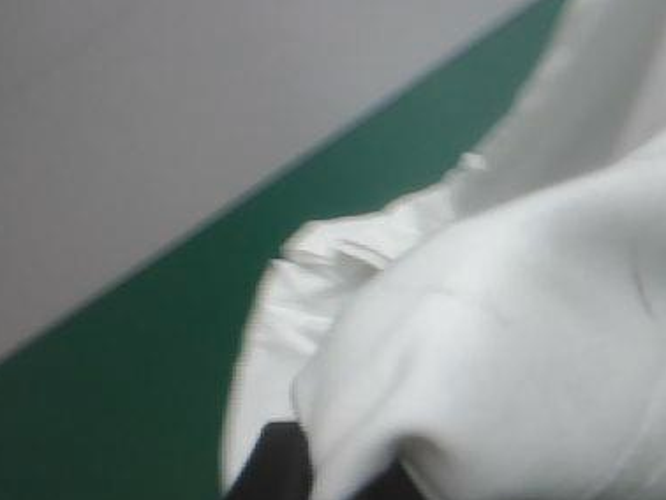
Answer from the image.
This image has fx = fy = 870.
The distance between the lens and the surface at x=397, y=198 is 62.1 centimeters.
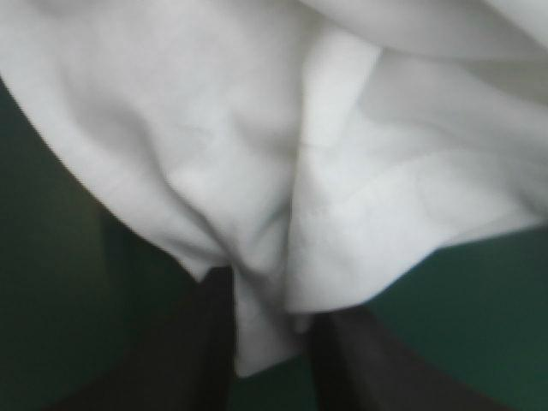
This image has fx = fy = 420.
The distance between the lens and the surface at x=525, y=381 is 11.5 centimeters.
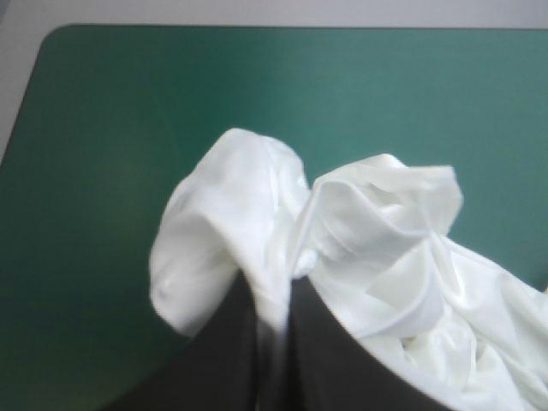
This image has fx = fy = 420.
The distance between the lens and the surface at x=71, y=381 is 32.4 centimeters.
